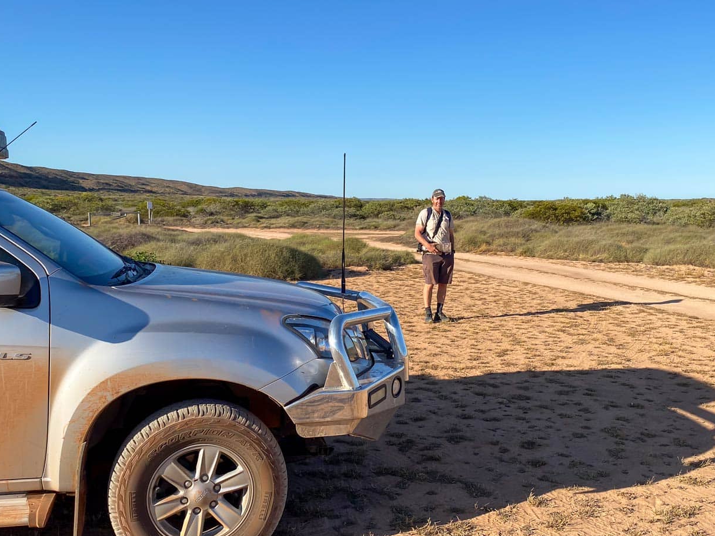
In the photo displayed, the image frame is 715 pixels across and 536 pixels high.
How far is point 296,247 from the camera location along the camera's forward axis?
879 inches

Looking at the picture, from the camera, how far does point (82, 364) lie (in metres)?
2.90

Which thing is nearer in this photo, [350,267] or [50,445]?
[50,445]

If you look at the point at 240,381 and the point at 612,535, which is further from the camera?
the point at 612,535

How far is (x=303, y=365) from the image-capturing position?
3.15 metres

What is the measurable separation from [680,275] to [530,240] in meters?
9.93

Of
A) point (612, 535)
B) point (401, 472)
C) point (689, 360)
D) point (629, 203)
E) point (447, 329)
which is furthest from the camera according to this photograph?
point (629, 203)

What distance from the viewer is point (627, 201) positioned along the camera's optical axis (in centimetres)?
4157

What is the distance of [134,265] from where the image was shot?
160 inches

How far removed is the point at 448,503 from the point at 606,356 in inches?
187

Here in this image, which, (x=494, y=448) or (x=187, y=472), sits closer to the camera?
(x=187, y=472)

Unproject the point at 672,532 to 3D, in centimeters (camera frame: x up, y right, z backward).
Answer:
(-142, 169, -363)

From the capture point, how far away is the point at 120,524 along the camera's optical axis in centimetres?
299

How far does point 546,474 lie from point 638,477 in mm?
588

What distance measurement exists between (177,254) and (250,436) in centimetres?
1584

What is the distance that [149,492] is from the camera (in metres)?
3.00

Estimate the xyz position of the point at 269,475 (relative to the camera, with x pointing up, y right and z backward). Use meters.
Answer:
(-0.95, -0.40, -3.09)

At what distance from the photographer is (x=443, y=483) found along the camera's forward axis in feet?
14.0

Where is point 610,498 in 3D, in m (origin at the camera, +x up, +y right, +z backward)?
(-1.39, 1.52, -4.08)

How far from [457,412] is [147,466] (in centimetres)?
333

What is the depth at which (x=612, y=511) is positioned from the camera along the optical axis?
12.7 feet

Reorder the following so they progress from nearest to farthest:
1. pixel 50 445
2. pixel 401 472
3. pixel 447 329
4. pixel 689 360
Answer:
pixel 50 445, pixel 401 472, pixel 689 360, pixel 447 329

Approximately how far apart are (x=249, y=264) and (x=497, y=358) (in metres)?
8.76
